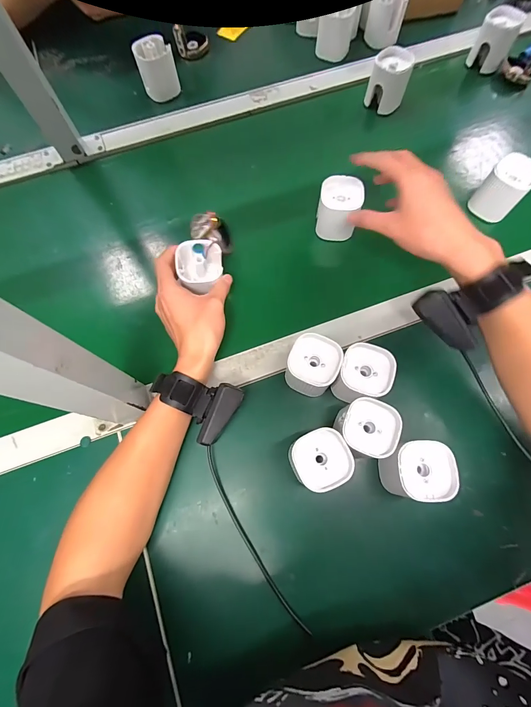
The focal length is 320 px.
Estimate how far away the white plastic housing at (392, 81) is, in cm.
52.5
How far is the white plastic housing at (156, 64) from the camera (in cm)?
53.4
